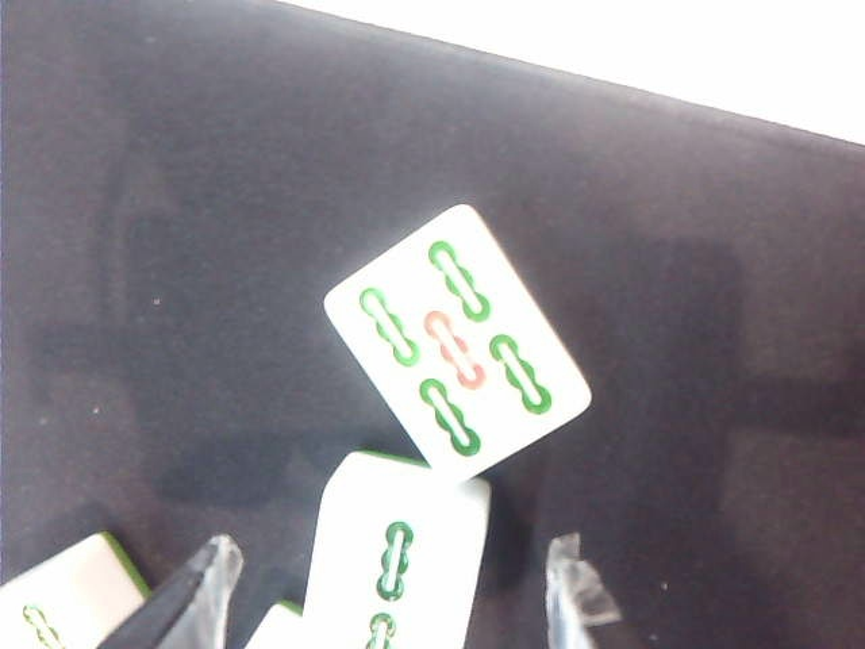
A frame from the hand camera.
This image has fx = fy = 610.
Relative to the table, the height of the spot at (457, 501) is 2 cm.
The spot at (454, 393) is 2 cm above the table.
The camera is 13 cm above the table.
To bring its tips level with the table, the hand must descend 5 cm.
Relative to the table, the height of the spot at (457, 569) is 2 cm.
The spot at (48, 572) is 2 cm above the table.
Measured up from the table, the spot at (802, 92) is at 0 cm.
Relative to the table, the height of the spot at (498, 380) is 2 cm.
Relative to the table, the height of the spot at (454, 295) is 2 cm.
